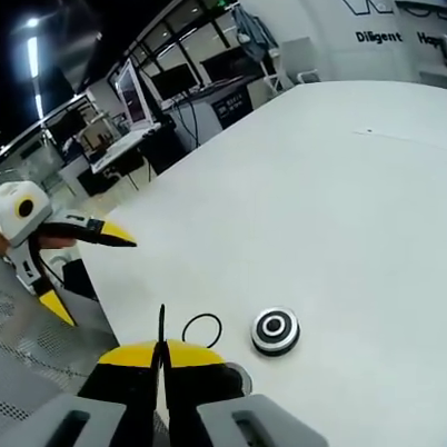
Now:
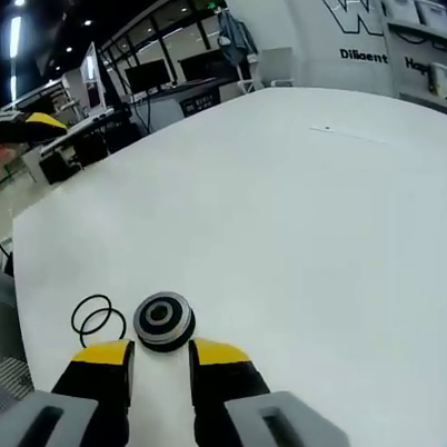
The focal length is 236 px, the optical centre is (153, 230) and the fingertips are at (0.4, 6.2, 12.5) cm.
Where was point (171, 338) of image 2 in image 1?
[284, 345]
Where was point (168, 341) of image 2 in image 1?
[282, 348]
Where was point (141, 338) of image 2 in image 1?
[257, 346]
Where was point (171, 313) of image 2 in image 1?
[284, 324]
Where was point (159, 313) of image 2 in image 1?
[274, 325]
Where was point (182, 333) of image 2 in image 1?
[292, 341]
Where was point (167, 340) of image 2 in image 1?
[281, 347]
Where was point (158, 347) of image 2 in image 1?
[272, 353]
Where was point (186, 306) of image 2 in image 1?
[293, 318]
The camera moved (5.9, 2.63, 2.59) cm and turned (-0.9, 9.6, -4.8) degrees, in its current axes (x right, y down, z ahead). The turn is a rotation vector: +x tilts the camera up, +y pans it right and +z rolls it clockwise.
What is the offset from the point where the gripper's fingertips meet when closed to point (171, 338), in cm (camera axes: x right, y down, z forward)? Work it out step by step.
Match in image 1: (284, 345)
Lens distortion: too large to triangulate
Estimated depth ≈ 14.2 cm
Right of the camera ≈ 1.2 cm
Down from the camera ≈ 7.1 cm
From the fingertips = (right, down, depth) - fingertips = (1.2, 7.1, 14.2) - (0.4, 6.2, 12.5) = (0.8, 0.9, 1.7) cm
Between the fingers? no
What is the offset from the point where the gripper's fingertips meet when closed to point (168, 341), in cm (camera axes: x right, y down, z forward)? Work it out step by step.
Match in image 1: (282, 348)
Lens distortion: too large to triangulate
Estimated depth ≈ 14.1 cm
Right of the camera ≈ 1.0 cm
Down from the camera ≈ 7.3 cm
From the fingertips = (right, down, depth) - fingertips = (1.0, 7.3, 14.1) - (0.4, 6.2, 12.5) = (0.6, 1.1, 1.6) cm
Between the fingers? no
